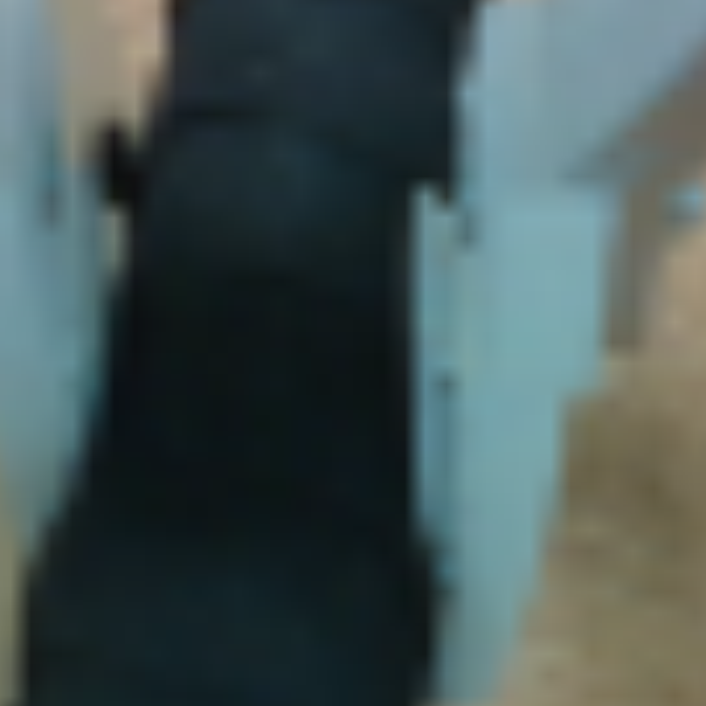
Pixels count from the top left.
So how far away from us is the surface at (571, 467) in this picture (inches)? Number only.
=> 13.6
Depth reading at the surface at (695, 529) (inches)? Number only.
=> 13.1
Camera-to-surface at (654, 467) range (inches)? Number only.
=> 13.5
Q: distance between the surface at (695, 529) and the surface at (571, 695) (inches)? Number only.
=> 1.4
Give me the range from the camera to the surface at (571, 695). Answer in inches. Number only.
=> 12.4
